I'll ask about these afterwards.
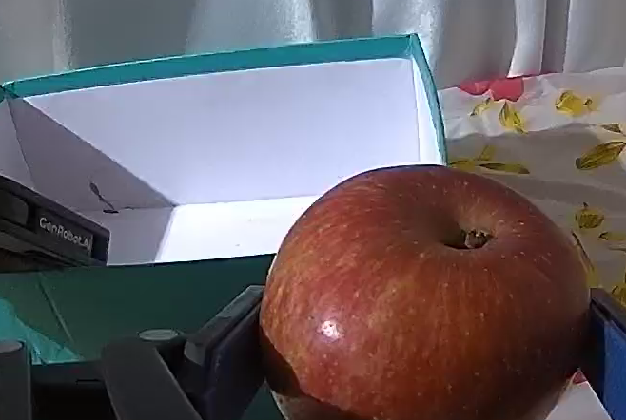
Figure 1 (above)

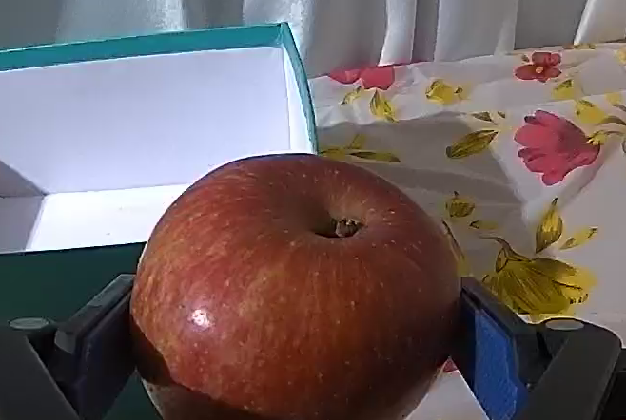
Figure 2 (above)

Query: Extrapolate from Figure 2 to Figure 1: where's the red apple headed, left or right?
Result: Right
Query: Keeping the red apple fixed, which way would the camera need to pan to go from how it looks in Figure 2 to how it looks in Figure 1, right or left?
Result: Left
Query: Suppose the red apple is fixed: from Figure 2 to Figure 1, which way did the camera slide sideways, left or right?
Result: Left
